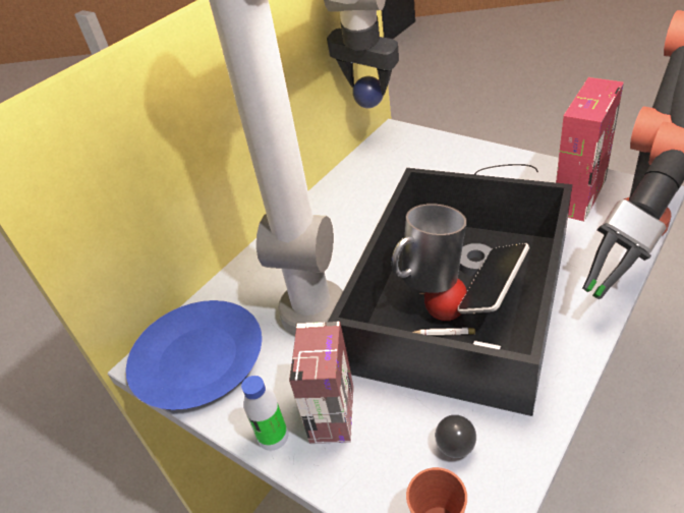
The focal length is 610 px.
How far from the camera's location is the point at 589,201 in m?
1.130

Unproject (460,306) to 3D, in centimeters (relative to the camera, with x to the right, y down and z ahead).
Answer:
(18.7, 7.9, 95.6)

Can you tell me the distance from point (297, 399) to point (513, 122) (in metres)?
2.294

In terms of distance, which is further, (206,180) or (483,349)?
(206,180)

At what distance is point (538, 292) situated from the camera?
1030 millimetres

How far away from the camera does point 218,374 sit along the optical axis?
0.997 meters

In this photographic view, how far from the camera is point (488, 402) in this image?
2.884 feet

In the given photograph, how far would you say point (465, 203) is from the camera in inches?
44.98

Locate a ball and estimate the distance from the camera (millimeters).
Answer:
(455, 436), 800 millimeters

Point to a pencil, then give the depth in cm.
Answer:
(448,332), 98.3 cm

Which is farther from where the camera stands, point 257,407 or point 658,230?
point 658,230

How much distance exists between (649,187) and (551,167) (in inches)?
14.91

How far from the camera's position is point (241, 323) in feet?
3.477

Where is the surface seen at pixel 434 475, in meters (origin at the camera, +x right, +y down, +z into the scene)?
(0.113, 0.270, 0.747)

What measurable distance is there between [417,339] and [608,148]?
1.943ft

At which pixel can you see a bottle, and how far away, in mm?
(264, 413), 824 mm

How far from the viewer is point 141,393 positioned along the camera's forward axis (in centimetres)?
97.0

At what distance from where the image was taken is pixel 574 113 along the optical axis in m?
1.033

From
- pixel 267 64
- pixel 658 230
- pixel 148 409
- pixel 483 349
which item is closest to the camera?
pixel 267 64

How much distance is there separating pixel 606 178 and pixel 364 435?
2.428 feet
